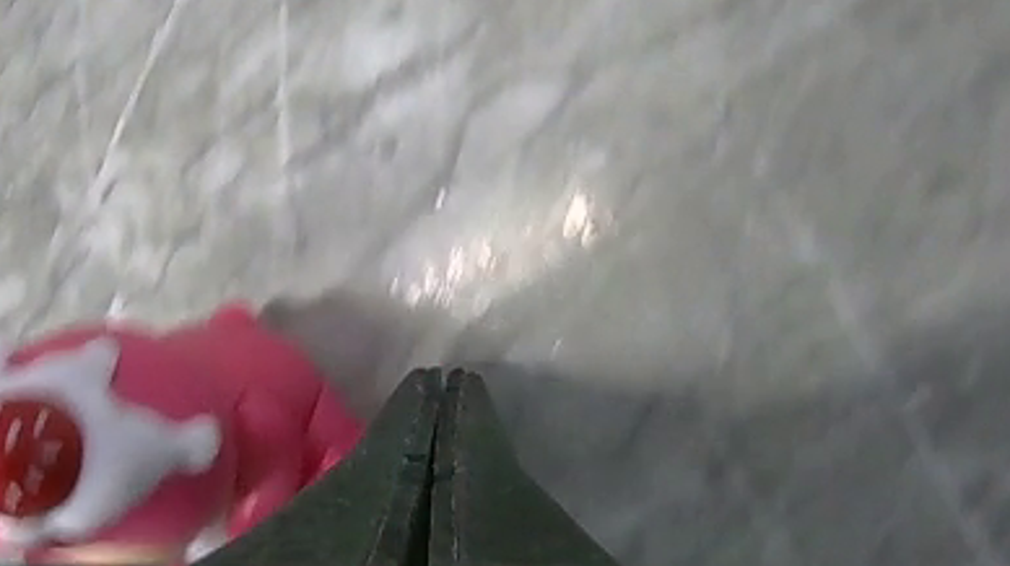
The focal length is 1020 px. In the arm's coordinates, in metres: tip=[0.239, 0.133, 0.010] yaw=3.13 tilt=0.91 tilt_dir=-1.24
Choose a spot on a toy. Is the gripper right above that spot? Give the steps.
Toy: pixel (92, 445)
Spot straight below the gripper: (455, 394)
Gap right in the picture ≈ -0.023 m
Gap up in the picture ≈ 0.000 m
Picture right, in the arm's axes = (cos(yaw), sin(yaw)) = (cos(3.13), sin(3.13)) = (-1.000, 0.012)
Picture up, in the arm's axes = (-sin(yaw), cos(yaw)) = (-0.012, -1.000)
Move = gap right · picture right + gap up · picture up = -0.023 · (-1.000, 0.012) + 0.000 · (-0.012, -1.000) = (0.023, 0.000) m
Target = tip + move = (0.239, 0.133) + (0.023, 0.000) = (0.262, 0.133) m
Length of the move = √(0.023² + 0.000²) = 0.023 m
Lined up (within 0.02 m)? 0.023 ≥ 0.02, so no
